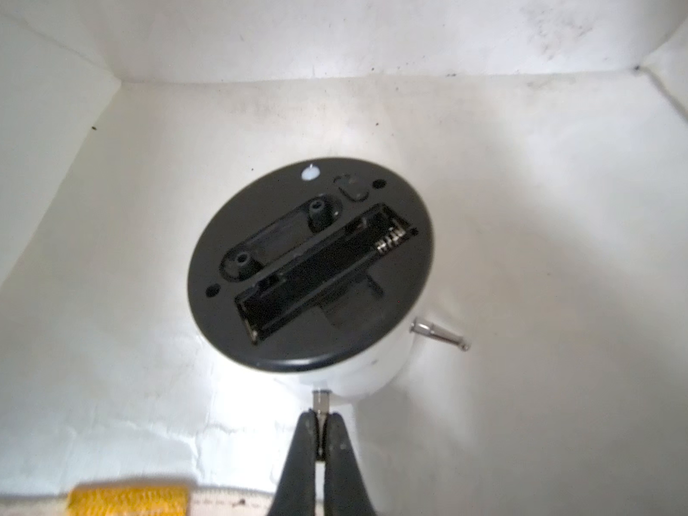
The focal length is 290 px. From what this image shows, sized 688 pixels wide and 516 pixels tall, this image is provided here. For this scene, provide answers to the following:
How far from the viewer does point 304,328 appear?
87 millimetres

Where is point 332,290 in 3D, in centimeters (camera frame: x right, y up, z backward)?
(-0.4, -1.0, -9.1)

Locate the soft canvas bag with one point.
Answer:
(47, 179)

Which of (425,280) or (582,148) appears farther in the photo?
(582,148)

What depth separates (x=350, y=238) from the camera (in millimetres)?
98

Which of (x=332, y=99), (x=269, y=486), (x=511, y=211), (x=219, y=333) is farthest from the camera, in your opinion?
(x=332, y=99)

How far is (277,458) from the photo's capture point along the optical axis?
4.90 inches

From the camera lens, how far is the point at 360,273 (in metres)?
0.094

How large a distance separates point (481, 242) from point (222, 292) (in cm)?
12.5

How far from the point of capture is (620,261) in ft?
0.490

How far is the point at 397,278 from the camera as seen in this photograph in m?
0.091

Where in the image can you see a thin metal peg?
[321,398]

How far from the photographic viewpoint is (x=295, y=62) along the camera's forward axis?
0.595 feet

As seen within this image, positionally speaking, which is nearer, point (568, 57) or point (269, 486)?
point (269, 486)

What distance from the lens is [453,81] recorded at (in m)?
0.185

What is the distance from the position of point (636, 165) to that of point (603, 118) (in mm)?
30

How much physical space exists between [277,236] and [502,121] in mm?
151

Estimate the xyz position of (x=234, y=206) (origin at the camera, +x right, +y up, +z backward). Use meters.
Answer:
(-0.042, 0.018, -0.107)

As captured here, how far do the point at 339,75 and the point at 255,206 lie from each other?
0.126m
